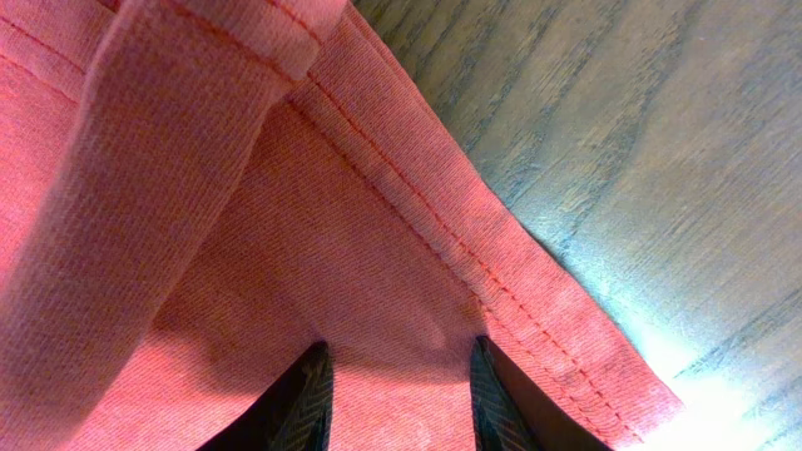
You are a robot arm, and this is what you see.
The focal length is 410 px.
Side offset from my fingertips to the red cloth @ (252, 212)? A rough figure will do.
left 3 cm
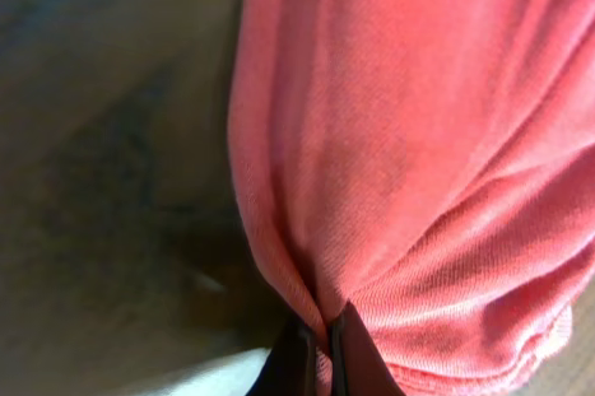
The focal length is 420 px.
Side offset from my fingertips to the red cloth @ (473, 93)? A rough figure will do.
right 4 cm
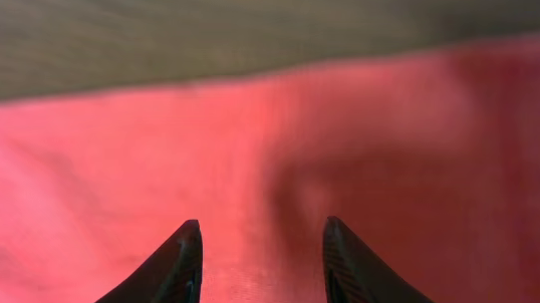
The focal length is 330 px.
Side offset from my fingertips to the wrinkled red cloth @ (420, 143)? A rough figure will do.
right 6 cm
